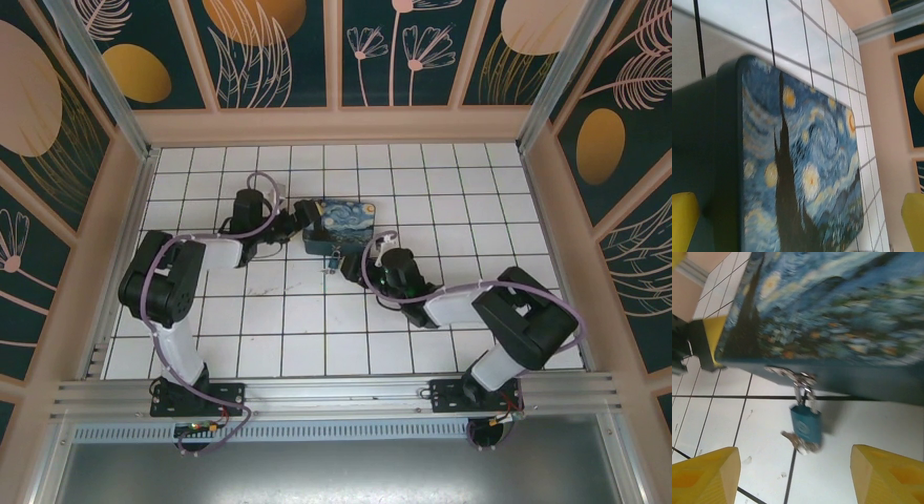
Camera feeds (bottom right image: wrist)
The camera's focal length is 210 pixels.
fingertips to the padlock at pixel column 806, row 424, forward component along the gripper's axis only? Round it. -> 2 inches more.
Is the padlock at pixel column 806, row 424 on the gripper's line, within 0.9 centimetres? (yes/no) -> No.
